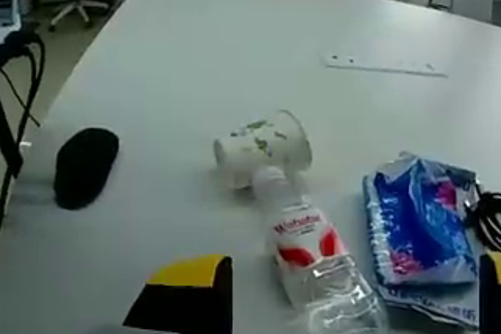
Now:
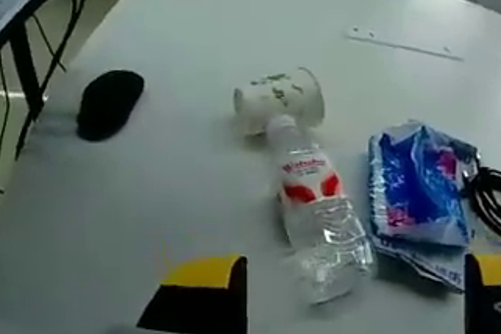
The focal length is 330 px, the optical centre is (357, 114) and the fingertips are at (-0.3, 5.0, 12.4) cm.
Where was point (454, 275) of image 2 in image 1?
[468, 312]
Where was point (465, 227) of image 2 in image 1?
[473, 258]
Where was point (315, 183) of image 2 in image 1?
[312, 243]
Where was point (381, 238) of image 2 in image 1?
[388, 287]
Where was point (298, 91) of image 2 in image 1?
[282, 138]
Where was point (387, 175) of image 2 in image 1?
[387, 218]
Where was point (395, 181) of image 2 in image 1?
[396, 224]
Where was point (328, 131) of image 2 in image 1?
[318, 174]
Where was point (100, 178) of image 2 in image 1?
[84, 248]
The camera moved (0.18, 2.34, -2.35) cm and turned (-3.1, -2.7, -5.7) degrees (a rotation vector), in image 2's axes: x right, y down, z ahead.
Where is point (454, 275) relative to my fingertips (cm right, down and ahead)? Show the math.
Match in image 1: (468, 312)
Lens distortion: too large to triangulate
Depth ≈ 27.5 cm
Right of the camera ≈ 9.2 cm
Down from the camera ≈ 15.1 cm
From the fingertips = (right, down, depth) - fingertips = (9.2, 15.1, 27.5) - (-0.3, 5.0, 12.4) = (9.5, 10.1, 15.1) cm
Between the fingers? no
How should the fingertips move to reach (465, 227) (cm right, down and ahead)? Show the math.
Match in image 1: (473, 258)
Lens distortion: too large to triangulate
Depth ≈ 32.0 cm
Right of the camera ≈ 11.4 cm
Down from the camera ≈ 11.8 cm
From the fingertips = (right, down, depth) - fingertips = (11.4, 11.8, 32.0) - (-0.3, 5.0, 12.4) = (11.7, 6.8, 19.6) cm
Between the fingers? no
